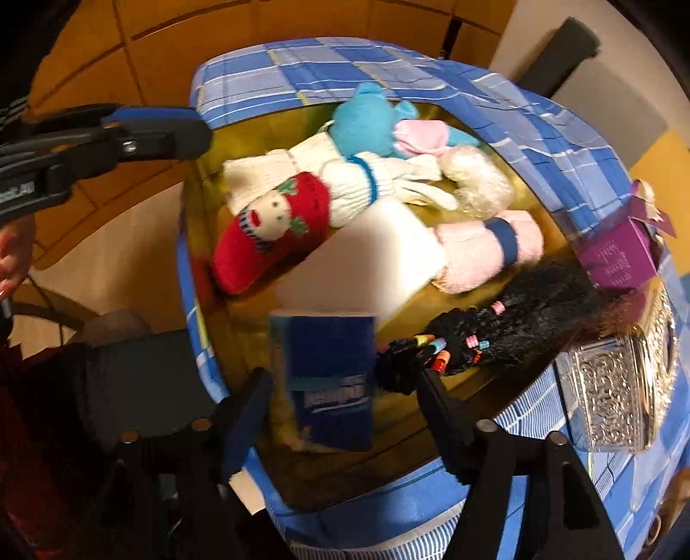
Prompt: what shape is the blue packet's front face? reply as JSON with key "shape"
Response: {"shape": "rectangle"}

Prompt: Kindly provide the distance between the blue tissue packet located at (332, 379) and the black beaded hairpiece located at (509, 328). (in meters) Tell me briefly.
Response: I'd say 0.102 meters.

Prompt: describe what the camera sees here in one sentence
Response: A gripper is over a gold-coloured tray of soft toys, rolled knit items, a blue packet and a black beaded hairpiece, set on a blue checked tablecloth.

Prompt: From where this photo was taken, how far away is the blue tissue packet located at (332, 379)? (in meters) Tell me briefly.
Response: 0.121 meters.

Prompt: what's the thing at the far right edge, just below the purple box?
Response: It's a shiny silver box with an ornate raised pattern.

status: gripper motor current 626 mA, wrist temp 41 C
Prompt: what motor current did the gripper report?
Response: 626 mA

